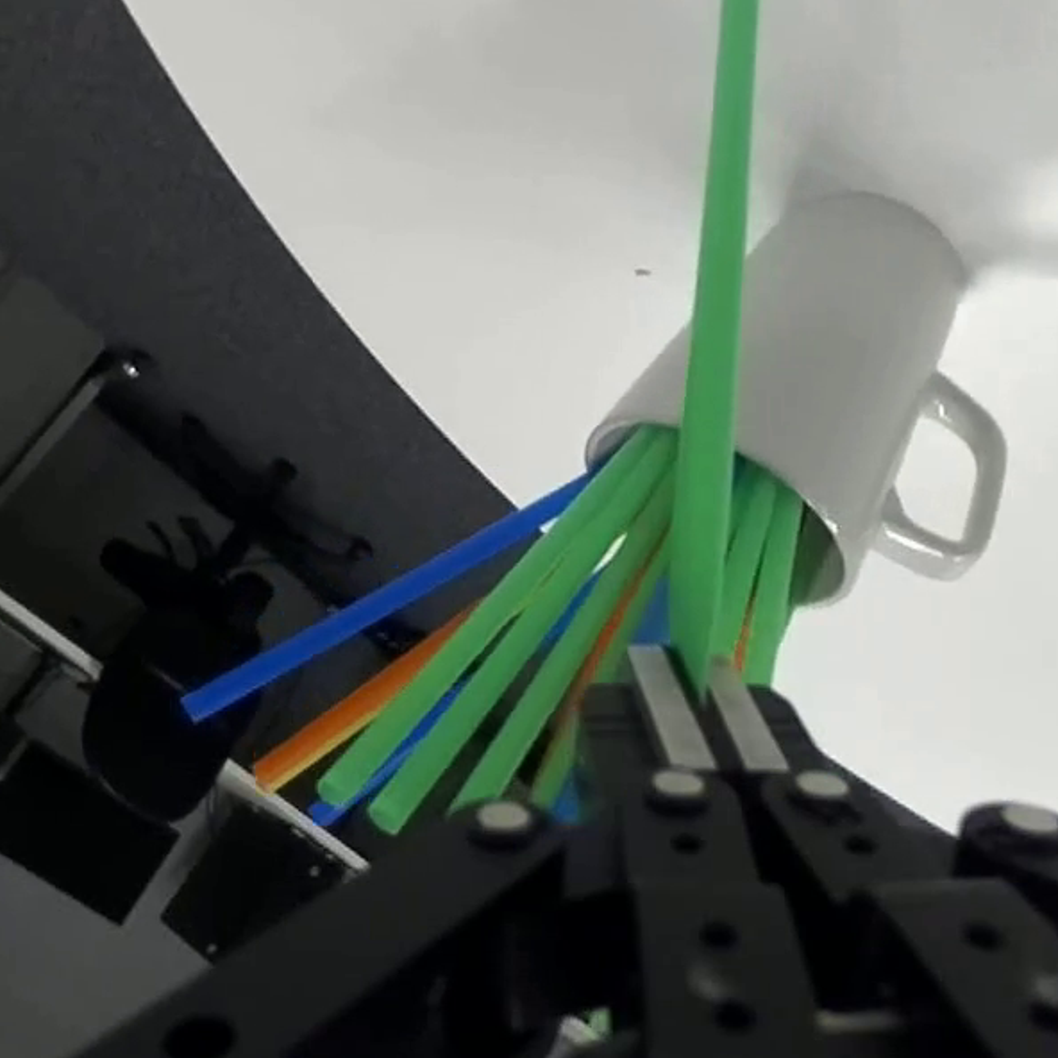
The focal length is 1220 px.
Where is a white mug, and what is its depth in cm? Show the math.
Pixel: (856, 276)
Edges: (817, 201), (895, 558)
Size in the image = sqrt((895 - 817)^2 + (558 - 201)^2) = 365 px
Physical size: about 11.3 cm
Distance = focal length * physical size / size in the image = 1220 * 11.3 / 365 = 37.8 cm
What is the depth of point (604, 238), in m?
0.47
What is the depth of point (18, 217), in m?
2.90
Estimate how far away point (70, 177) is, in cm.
253.5
